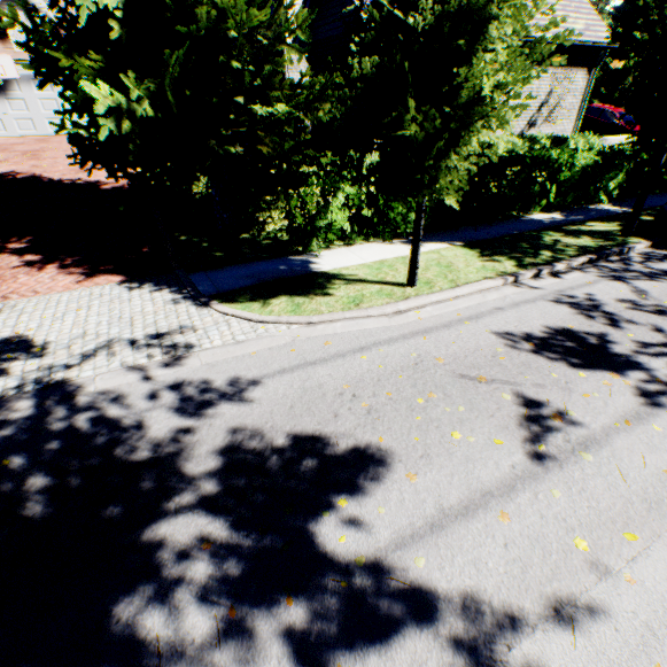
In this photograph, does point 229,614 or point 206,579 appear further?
point 206,579

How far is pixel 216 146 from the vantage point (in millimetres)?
7476

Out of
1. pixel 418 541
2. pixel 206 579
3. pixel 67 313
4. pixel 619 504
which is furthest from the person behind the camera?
pixel 67 313

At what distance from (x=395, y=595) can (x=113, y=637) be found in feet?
6.73

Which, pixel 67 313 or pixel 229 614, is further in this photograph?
pixel 67 313

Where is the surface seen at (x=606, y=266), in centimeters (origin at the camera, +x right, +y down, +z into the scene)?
(622, -151, 839)

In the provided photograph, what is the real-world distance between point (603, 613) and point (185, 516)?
11.3 feet

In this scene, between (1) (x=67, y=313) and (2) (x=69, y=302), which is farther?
(2) (x=69, y=302)

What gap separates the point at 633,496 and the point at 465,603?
6.80ft

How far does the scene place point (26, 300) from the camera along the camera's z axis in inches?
277

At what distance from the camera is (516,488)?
357cm

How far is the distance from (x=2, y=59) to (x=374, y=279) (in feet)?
81.7

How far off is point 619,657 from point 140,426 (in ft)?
15.4

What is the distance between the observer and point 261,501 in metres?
3.45

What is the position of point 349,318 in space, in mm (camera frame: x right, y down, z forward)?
(276, -256, 6337)

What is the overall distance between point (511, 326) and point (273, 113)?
305 inches

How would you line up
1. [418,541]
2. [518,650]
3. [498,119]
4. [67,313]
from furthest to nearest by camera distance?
[67,313]
[498,119]
[418,541]
[518,650]

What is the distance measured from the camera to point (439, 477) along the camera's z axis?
3.67 metres

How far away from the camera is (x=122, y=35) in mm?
6376

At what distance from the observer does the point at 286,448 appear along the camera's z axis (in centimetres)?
398

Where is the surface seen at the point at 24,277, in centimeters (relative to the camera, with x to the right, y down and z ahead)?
(-645, -117, 771)

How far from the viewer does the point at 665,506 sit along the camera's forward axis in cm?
339

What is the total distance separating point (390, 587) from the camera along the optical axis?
111 inches
